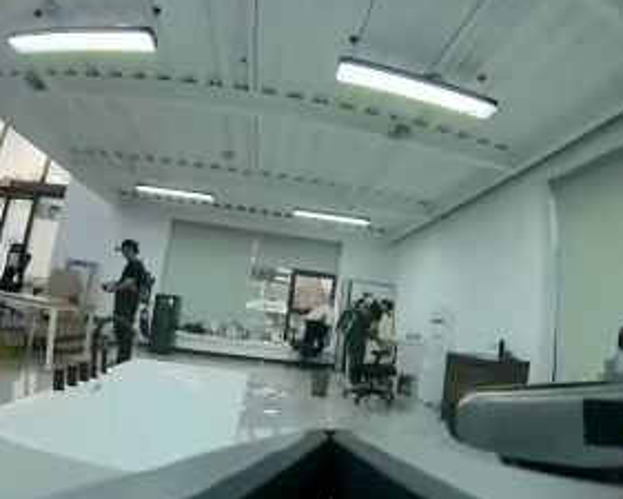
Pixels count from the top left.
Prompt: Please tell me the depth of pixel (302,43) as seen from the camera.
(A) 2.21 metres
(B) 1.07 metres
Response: (A)

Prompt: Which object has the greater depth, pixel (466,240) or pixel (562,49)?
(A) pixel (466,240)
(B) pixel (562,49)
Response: (A)

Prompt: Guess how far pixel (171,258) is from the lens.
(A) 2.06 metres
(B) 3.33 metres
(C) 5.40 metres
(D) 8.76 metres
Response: (C)

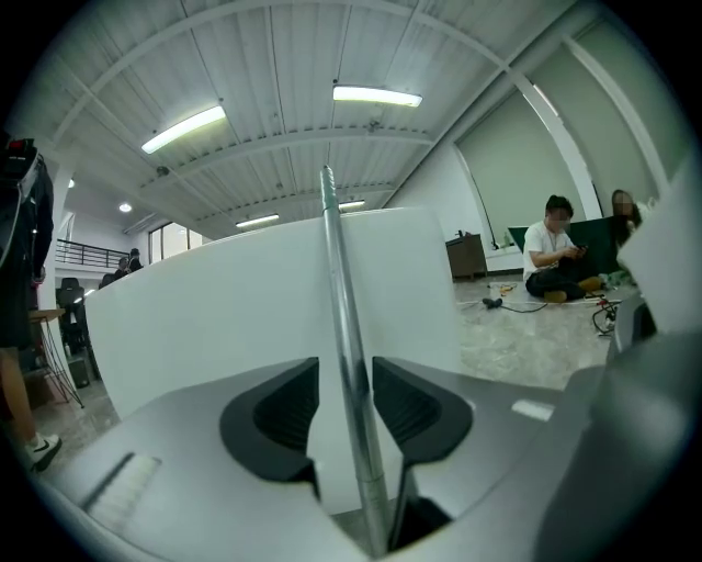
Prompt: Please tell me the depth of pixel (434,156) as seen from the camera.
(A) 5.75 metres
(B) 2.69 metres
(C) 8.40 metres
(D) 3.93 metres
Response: (B)

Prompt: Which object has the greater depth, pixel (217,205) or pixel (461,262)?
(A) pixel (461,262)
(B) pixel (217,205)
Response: (B)

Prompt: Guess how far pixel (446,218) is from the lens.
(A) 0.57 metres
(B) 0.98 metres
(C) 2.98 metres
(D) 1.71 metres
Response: (C)

